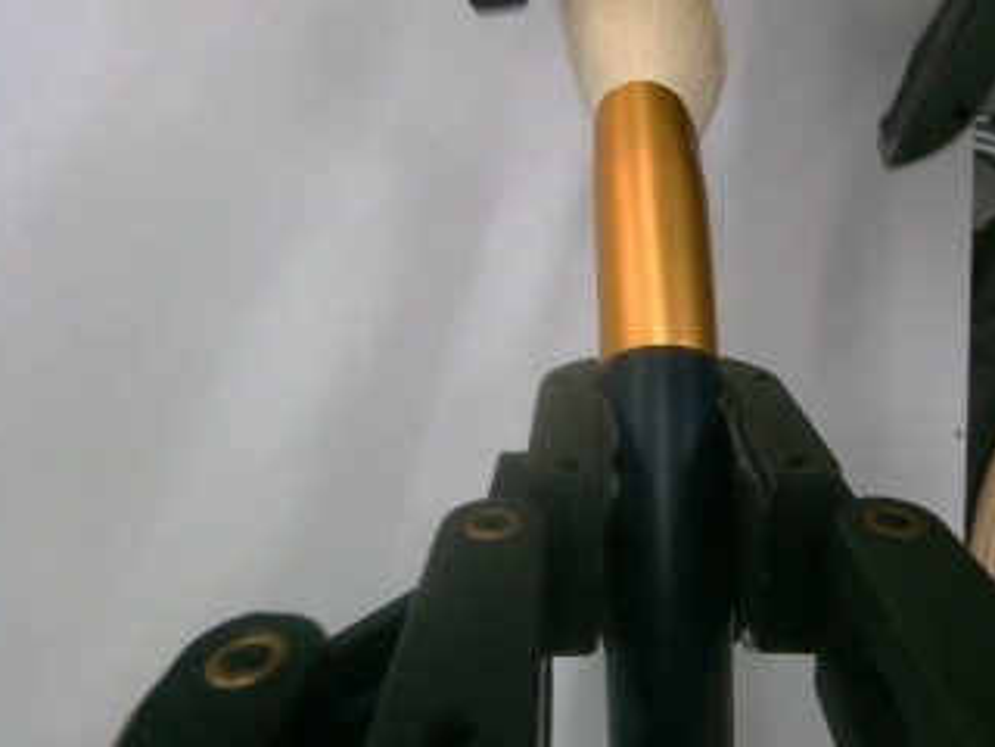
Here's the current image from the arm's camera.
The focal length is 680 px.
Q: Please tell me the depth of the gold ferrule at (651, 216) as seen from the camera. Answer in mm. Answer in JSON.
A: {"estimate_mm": 89}
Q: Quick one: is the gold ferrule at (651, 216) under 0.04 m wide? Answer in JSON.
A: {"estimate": true}
